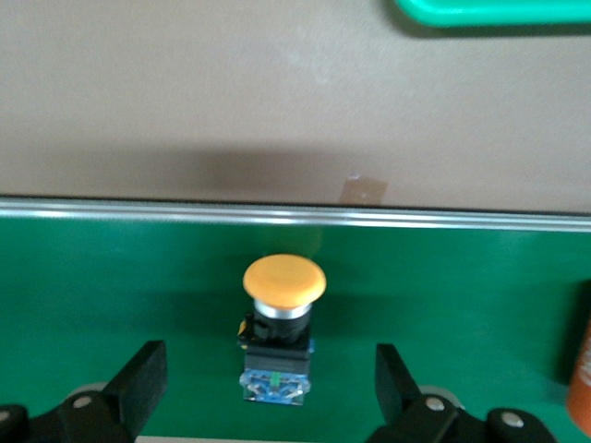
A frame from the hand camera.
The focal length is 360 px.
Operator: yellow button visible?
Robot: Yes.
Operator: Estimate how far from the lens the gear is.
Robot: I can't see the gear here.
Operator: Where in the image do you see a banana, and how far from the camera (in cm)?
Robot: I'd need a view that shows the banana, and this one doesn't.
